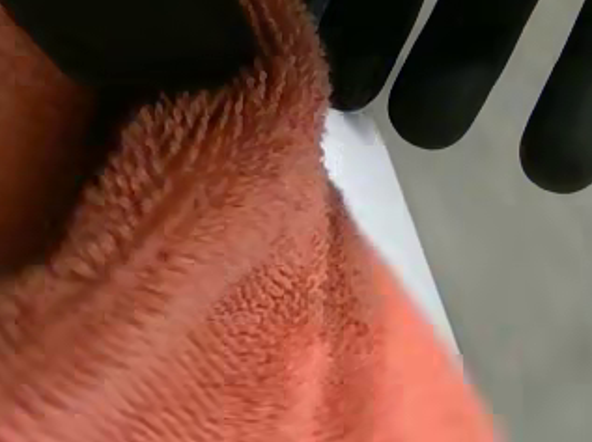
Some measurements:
Could you check if point (x=432, y=299) is closer to the camera than 100cm?
A) Yes B) No
A)

Any idea how far point (x=559, y=245) is from point (x=482, y=219)?
A) 15.7cm B) 8.4cm
B)

Based on this photo, what's the distance between point (x=477, y=308) and point (x=374, y=183)?
A) 16.4cm B) 7.6cm
A)

In this image, is point (x=520, y=306) over 100cm away from the camera?
A) Yes B) No
B)

